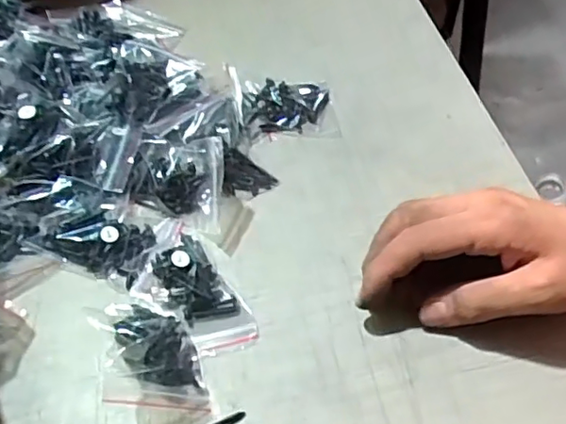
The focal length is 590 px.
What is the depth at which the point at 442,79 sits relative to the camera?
49.2 centimetres

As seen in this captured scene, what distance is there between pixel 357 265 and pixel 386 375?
7.1cm

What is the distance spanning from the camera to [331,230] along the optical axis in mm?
388

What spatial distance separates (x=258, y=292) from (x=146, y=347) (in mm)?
79

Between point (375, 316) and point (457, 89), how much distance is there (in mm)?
223

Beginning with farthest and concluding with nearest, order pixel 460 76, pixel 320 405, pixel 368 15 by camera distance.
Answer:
1. pixel 368 15
2. pixel 460 76
3. pixel 320 405

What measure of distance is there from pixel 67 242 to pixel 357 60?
0.968 ft

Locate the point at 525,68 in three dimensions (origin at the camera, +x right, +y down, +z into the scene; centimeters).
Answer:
(76.0, -45.0, 185.3)

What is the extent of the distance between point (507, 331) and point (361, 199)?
126 millimetres

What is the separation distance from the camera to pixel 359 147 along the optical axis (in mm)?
435

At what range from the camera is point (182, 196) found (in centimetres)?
38.9

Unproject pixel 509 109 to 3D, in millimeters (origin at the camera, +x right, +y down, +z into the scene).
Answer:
(657, -297, 1715)

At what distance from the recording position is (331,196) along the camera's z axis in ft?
1.33

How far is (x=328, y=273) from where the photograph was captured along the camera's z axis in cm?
36.7

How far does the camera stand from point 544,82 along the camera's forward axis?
1.84m

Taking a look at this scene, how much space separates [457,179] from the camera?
41.6cm

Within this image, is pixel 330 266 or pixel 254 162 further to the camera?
pixel 254 162

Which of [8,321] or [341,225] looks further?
[341,225]

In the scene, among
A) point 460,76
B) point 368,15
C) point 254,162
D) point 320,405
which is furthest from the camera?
point 368,15

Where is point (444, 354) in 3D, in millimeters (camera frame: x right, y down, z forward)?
(92, 81, 337)

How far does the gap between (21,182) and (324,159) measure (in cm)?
20.4

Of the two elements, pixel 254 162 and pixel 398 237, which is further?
pixel 254 162

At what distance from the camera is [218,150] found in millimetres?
394
